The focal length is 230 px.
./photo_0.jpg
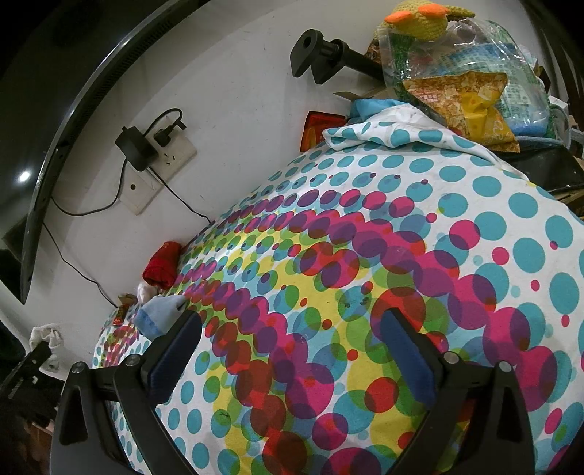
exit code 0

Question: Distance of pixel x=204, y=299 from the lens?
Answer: About 0.251 metres.

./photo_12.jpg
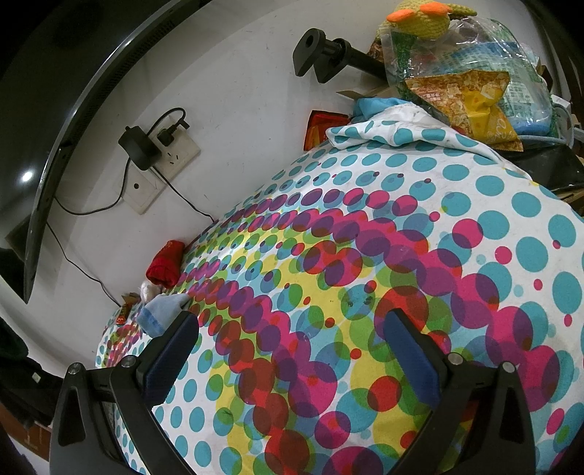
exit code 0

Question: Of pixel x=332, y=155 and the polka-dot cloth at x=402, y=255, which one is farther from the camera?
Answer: The more distant is pixel x=332, y=155.

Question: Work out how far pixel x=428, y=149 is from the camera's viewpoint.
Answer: Close to 0.180 metres.

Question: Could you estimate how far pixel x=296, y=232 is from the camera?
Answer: Somewhere near 0.225 metres.

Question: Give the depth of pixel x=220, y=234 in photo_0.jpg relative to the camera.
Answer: It's about 0.342 metres away.

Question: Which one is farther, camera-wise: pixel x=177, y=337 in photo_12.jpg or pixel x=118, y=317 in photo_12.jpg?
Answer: Pixel x=118, y=317 in photo_12.jpg, I'd say.

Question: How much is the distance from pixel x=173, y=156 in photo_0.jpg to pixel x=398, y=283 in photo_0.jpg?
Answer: My estimate is 0.360 metres.

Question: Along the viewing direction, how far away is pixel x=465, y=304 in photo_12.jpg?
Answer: 0.090 metres from the camera.

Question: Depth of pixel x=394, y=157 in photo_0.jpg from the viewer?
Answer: The depth is 0.205 metres.

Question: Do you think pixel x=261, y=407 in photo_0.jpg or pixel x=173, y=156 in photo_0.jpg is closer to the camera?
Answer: I'd say pixel x=261, y=407 in photo_0.jpg.

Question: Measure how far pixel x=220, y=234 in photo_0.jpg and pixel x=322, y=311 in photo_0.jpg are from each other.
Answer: Just about 0.243 metres.

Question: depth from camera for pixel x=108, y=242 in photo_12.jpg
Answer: 0.369 metres.

